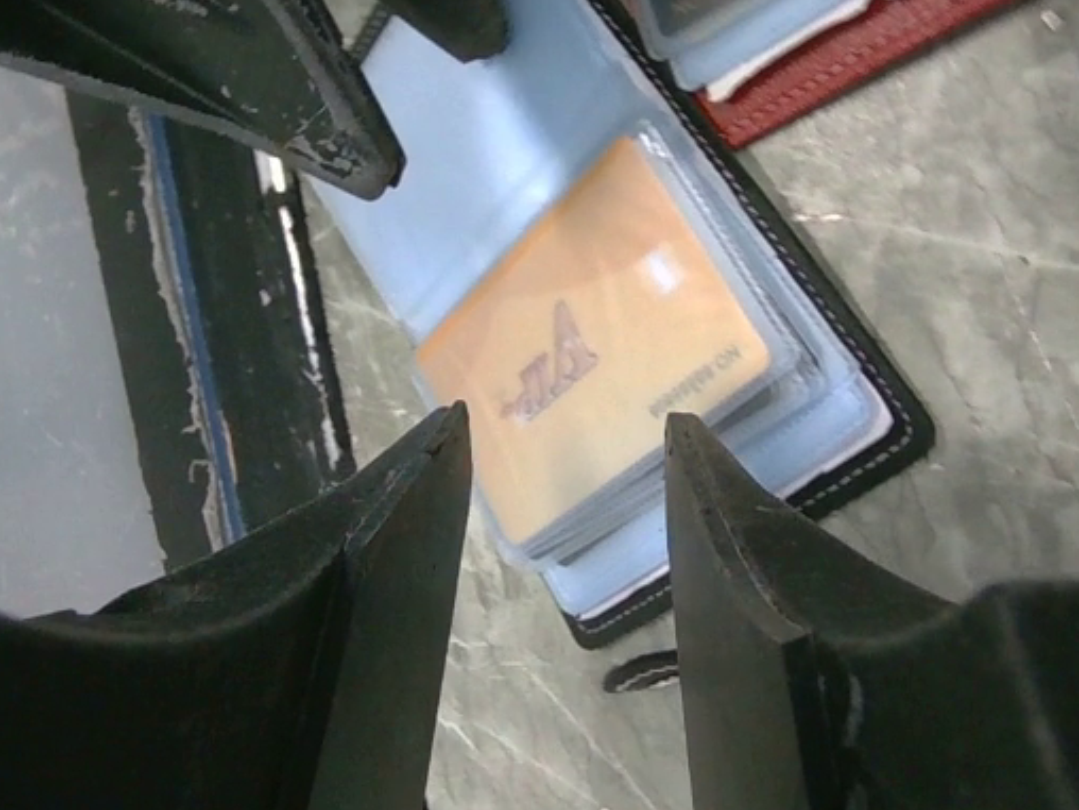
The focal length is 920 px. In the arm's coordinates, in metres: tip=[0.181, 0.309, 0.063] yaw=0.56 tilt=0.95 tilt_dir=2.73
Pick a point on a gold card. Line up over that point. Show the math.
Gold card: pixel (597, 339)
Going straight down, the gripper lands at: (690, 390)
Gap right in the picture ≈ -0.022 m
Gap up in the picture ≈ 0.008 m
Picture right, in the arm's axes = (cos(yaw), sin(yaw)) = (cos(0.56), sin(0.56)) = (0.847, 0.531)
Picture up, in the arm's axes = (-sin(yaw), cos(yaw)) = (-0.531, 0.847)
Move = gap right × picture right + gap up × picture up = -0.022 × (0.847, 0.531) + 0.008 × (-0.531, 0.847) = (-0.023, -0.005) m
New position = tip + move = (0.181, 0.309) + (-0.023, -0.005) = (0.158, 0.304) m
Distance to move = √((-0.023)² + (-0.005)²) = 0.024 m
Lined up already (within 0.02 m)? 0.024 ≥ 0.02, so no
